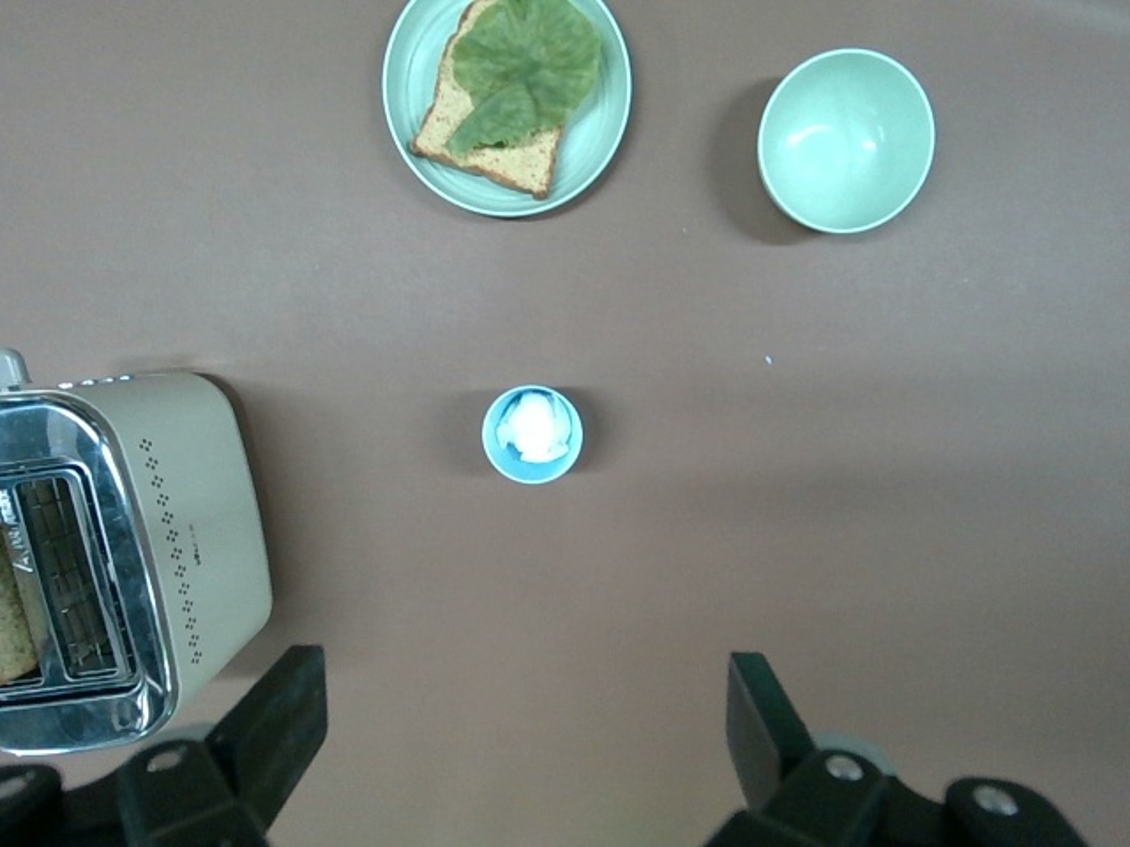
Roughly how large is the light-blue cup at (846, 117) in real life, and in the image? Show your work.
Actual size: about 13.5 cm
Endpoints: (846, 48), (846, 232)
Size in pixels = 232 - 48 = 184 px
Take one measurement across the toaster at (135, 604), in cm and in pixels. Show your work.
Actual size: about 26.4 cm
Endpoints: (135, 376), (135, 740)
Size in pixels = 740 - 376 = 364 px
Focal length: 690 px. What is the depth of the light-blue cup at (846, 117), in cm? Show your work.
Depth = focal length * actual size / size in pixels = 690 * 13.5 / 184 = 50.6 cm
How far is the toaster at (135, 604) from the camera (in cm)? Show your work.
Depth = focal length * actual size / size in pixels = 690 * 26.4 / 364 = 50.0 cm
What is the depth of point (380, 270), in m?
0.591
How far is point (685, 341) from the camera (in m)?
0.600
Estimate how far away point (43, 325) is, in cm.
59.8
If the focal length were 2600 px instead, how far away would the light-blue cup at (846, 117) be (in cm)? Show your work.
Depth = focal length * actual size / size in pixels = 2600 * 13.5 / 184 = 190.8 cm
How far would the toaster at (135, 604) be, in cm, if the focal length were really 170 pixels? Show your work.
Depth = focal length * actual size / size in pixels = 170 * 26.4 / 364 = 12.3 cm
